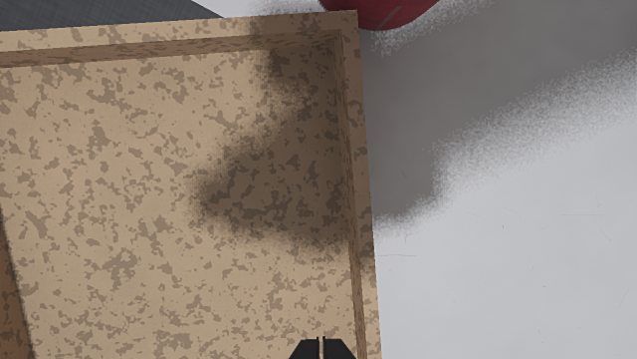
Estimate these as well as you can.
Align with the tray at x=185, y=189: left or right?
Left.
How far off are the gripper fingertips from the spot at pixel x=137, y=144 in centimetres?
12 cm.
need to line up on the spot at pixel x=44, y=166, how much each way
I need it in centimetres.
11 cm left and 3 cm up.
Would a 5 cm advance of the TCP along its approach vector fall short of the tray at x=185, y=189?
Yes.
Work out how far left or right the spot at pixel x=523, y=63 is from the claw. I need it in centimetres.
10 cm right.
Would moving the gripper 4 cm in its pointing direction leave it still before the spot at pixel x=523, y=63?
Yes.
